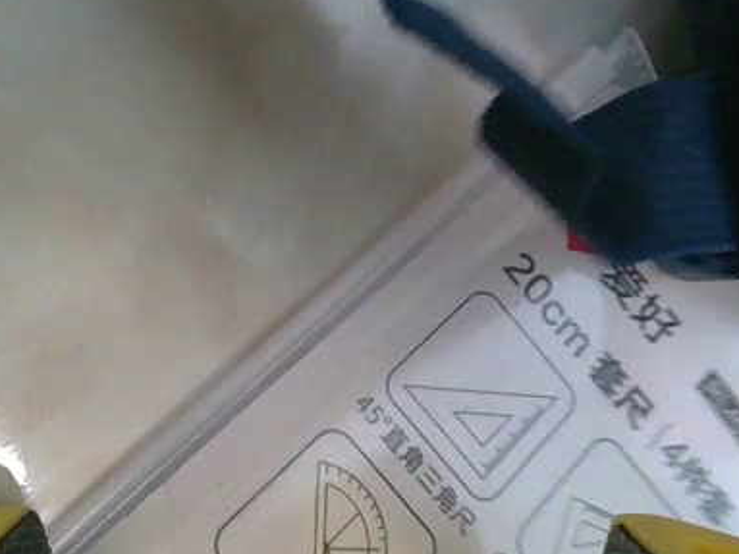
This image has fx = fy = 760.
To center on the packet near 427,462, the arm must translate right.
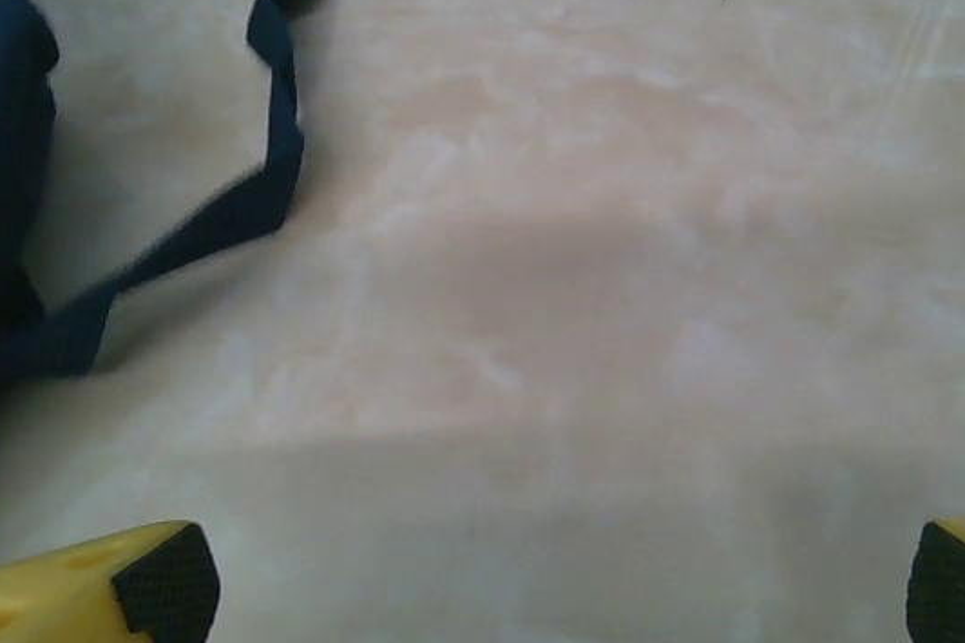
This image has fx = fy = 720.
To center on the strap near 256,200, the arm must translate left.
